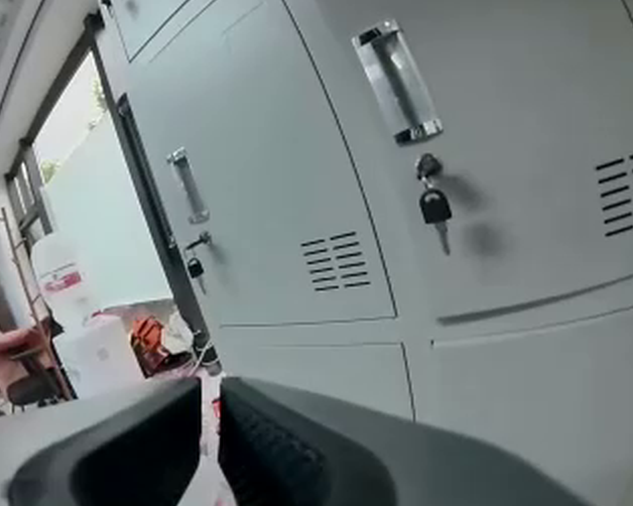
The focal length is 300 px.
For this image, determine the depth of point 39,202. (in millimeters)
2126mm
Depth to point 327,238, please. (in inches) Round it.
13in
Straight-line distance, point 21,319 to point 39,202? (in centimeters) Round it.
183cm
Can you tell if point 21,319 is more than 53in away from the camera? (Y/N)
Y
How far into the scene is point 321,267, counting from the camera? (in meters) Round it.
0.35m
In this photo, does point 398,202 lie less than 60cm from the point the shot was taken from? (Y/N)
Y
